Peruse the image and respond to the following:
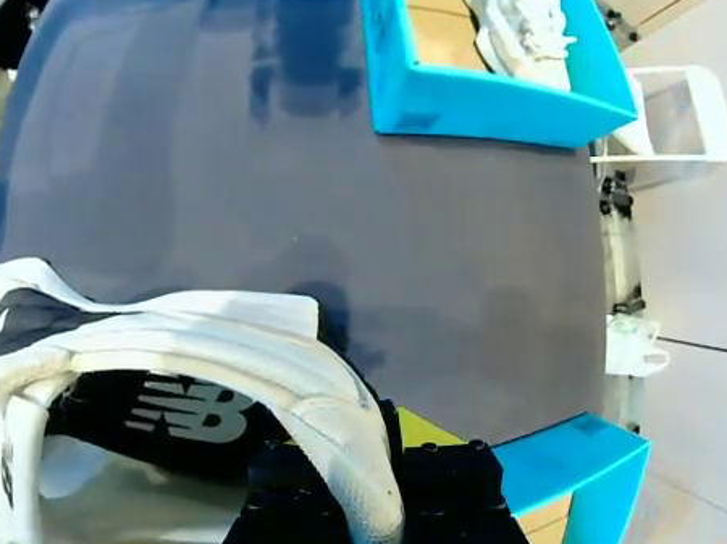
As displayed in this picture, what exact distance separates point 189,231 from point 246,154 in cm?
10.6

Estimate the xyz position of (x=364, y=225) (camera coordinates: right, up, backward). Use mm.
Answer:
(1, 51, -369)

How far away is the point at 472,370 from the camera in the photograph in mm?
386

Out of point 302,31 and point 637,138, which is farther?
point 637,138

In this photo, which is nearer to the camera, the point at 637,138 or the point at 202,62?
the point at 202,62

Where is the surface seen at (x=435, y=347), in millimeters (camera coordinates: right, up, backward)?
(83, -87, -379)

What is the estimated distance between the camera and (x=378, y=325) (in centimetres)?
37.0

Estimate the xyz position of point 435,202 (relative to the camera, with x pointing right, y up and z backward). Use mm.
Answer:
(82, 80, -381)

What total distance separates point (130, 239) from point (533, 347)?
0.520 meters

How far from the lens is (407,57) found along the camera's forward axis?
232 mm

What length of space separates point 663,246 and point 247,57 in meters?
1.643

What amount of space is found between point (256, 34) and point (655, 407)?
2090 mm

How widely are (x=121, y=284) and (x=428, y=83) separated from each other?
38.6 centimetres

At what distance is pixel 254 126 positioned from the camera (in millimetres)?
352

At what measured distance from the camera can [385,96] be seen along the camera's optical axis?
12.23 inches

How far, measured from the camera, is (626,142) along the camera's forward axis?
875 millimetres

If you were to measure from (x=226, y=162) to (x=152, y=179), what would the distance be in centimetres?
9.6

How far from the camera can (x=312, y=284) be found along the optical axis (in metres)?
0.360

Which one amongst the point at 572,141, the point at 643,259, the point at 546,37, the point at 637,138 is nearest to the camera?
the point at 546,37

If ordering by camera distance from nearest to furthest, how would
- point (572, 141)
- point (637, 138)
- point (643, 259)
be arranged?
point (572, 141) → point (637, 138) → point (643, 259)

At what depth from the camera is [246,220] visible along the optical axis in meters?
0.351

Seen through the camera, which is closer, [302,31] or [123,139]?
[123,139]

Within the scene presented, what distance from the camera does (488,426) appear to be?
38.8 cm
